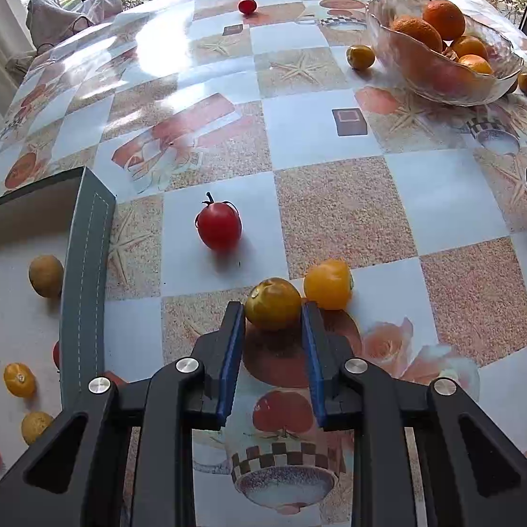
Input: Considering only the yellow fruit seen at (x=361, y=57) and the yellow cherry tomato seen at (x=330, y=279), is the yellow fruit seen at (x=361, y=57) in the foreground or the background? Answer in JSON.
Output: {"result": "the background"}
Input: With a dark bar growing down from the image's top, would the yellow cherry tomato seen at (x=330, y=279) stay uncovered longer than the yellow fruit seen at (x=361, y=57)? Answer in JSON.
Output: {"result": "yes"}
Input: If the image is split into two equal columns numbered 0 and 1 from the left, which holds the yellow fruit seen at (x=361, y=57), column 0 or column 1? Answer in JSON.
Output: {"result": "column 1"}
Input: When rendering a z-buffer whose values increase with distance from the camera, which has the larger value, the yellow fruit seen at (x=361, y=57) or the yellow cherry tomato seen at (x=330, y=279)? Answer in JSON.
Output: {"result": "the yellow fruit"}
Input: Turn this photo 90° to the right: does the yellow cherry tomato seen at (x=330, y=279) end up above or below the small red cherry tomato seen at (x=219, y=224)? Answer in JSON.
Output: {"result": "below"}
